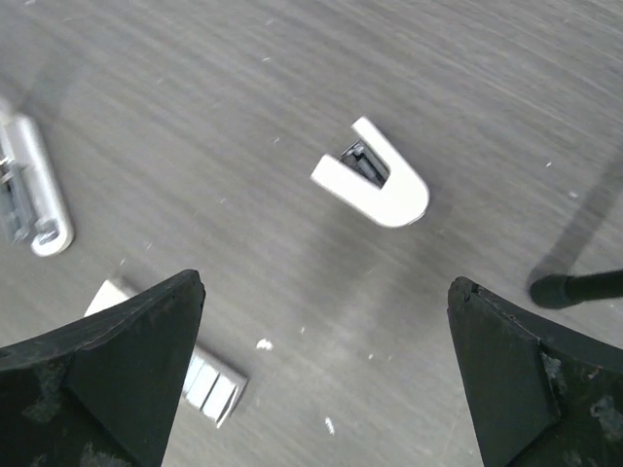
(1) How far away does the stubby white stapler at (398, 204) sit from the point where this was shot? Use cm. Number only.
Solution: 22.7
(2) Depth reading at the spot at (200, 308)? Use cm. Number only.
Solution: 15.1
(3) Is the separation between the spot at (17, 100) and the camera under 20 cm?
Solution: No.
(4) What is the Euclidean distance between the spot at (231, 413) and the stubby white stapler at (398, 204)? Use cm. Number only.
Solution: 17.1
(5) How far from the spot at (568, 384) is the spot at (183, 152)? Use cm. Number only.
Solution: 26.7
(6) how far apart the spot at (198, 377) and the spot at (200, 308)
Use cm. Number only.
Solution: 13.7
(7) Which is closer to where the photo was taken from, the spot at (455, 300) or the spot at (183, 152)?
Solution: spot at (455, 300)
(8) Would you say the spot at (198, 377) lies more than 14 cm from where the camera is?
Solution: Yes.
